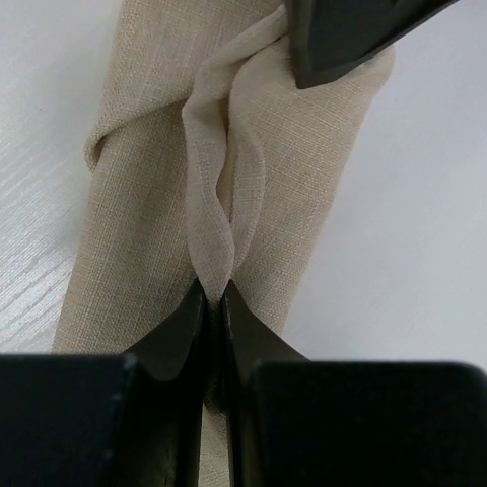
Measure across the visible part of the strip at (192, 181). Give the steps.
Real span ≈ 8.7 cm
Edges: (87, 155), (325, 215)
Span in pixels = sqrt((325 - 87)^2 + (215 - 155)^2) = 245 px
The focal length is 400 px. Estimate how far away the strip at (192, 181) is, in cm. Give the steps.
Depth = focal length * real span / span in pixels = 400 * 8.7 / 245 = 14.2 cm
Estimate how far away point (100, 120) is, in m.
0.13
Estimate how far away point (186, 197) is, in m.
0.14
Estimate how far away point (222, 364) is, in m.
0.12
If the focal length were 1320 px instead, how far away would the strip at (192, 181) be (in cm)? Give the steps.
Depth = focal length * real span / span in pixels = 1320 * 8.7 / 245 = 46.9 cm
